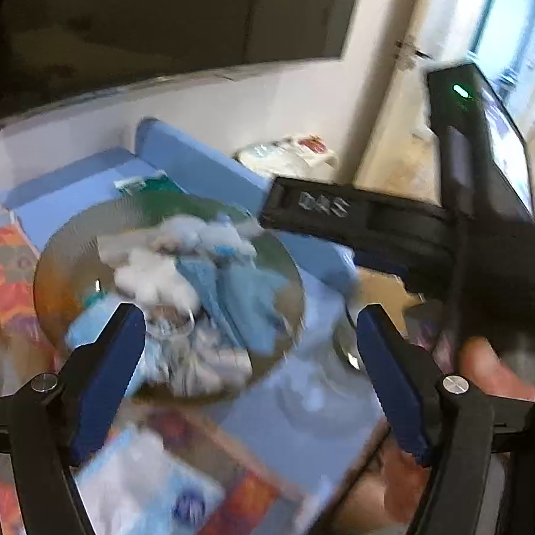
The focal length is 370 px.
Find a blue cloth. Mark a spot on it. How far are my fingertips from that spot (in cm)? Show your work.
Where the fingertips would meet: at (246, 310), depth: about 13.1 cm
Blue cloth: at (236, 293), depth: about 33.0 cm
Forward = object depth - fingertip depth = 33.0 - 13.1 = 19.9 cm
Right of the fingertips: about -0.9 cm
Down from the fingertips: about 3.7 cm
Straight-line distance = sqrt(forward^2 + right^2 + down^2) = sqrt(19.9^2 + (-0.9)^2 + 3.7^2) = 20.3 cm
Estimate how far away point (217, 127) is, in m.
0.859
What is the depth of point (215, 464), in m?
0.262
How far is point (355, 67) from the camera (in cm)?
133.3
